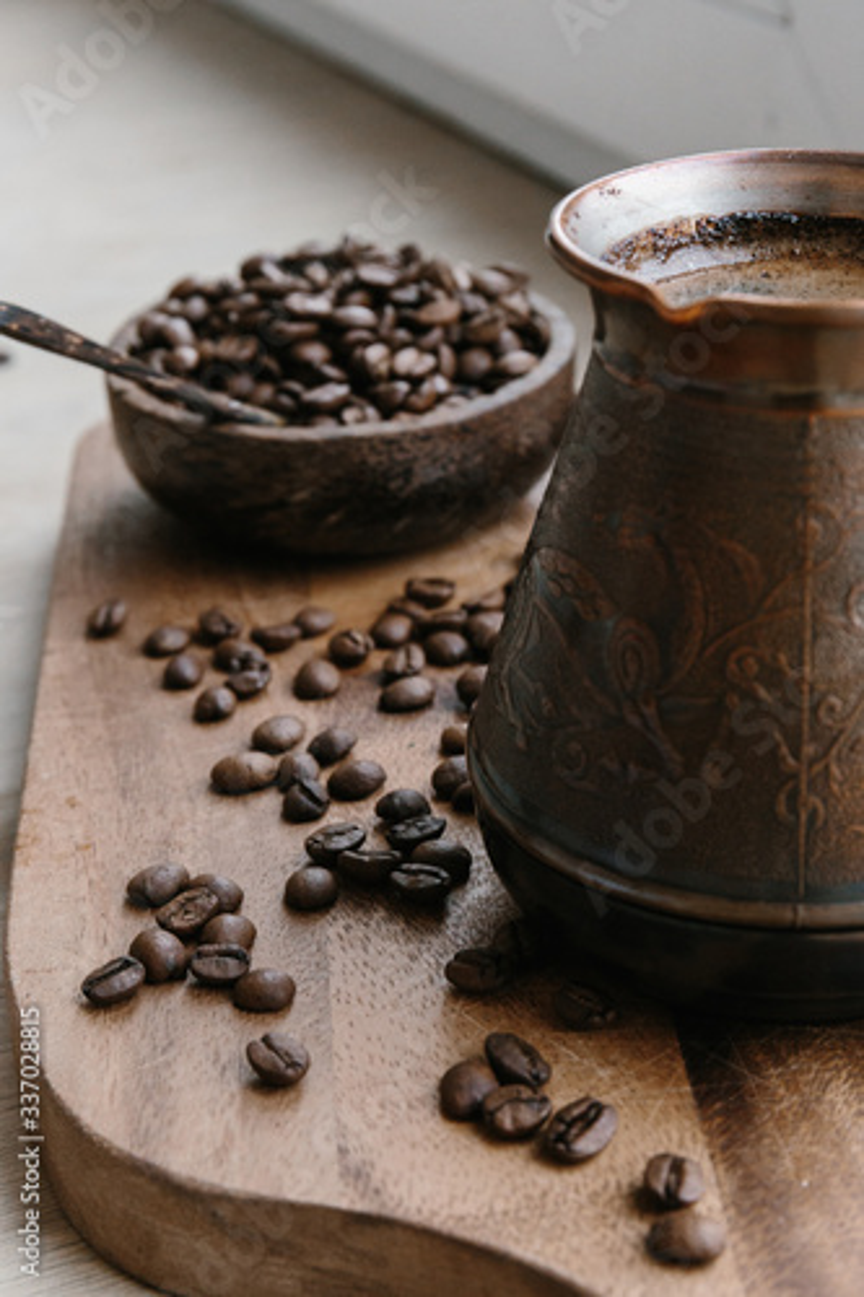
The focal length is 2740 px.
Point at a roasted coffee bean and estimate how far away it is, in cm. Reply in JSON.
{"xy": [686, 1238], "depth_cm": 39.8}
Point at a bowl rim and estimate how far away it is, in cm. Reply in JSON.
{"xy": [361, 429], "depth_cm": 53.9}
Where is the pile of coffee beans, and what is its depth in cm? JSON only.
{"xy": [348, 333], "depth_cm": 55.6}
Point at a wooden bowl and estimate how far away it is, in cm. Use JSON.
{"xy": [348, 463], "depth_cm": 53.9}
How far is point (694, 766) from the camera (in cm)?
40.7
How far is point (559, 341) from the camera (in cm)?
57.1
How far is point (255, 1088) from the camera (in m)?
0.428
